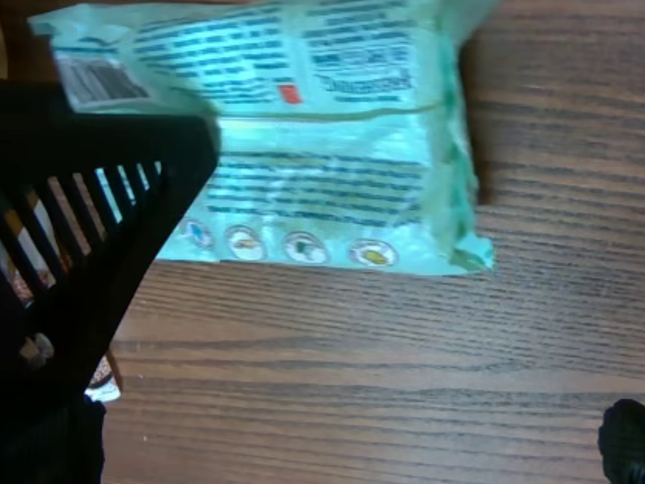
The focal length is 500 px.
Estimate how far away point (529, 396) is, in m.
0.18
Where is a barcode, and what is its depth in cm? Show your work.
Location: (98, 81)
Edge pixels: (103, 61), (103, 101)
Apparent span = 101 − 61 = 40 px
True span ≈ 1.1 cm
Distance = focal length × true span ÷ apparent span = 500 × 1.1 ÷ 40 = 13.8 cm
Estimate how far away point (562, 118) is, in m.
0.13
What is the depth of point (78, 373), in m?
0.10
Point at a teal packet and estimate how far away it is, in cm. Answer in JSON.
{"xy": [314, 68], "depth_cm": 10.9}
